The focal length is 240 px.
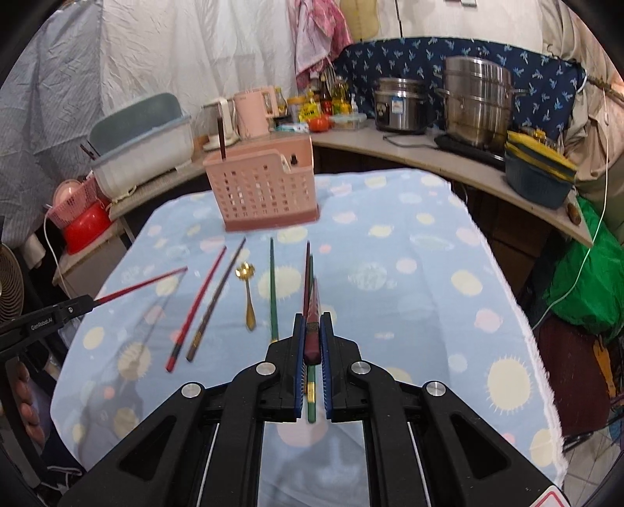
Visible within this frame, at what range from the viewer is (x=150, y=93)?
66.3cm

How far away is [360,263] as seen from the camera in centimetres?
33.8

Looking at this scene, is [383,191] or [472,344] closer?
[472,344]

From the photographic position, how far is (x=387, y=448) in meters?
0.04

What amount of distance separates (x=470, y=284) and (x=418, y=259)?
0.09 m

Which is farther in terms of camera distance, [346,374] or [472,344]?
[472,344]

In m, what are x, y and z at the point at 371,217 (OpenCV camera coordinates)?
(0.103, -0.080, 0.418)

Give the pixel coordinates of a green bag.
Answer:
(585,273)

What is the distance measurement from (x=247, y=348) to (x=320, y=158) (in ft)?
3.30

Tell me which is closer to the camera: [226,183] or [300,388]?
[300,388]

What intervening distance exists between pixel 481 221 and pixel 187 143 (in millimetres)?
1048

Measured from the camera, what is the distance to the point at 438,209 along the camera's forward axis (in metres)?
0.41

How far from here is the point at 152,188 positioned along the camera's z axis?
2.079ft

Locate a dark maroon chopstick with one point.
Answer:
[314,308]

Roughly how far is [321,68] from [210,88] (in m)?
0.69

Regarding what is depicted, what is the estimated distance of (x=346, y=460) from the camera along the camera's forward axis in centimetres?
15.2

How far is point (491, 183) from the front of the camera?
0.50m

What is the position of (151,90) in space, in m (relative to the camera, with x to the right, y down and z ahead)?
(-0.695, -0.735, 0.658)

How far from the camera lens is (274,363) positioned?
0.08 metres
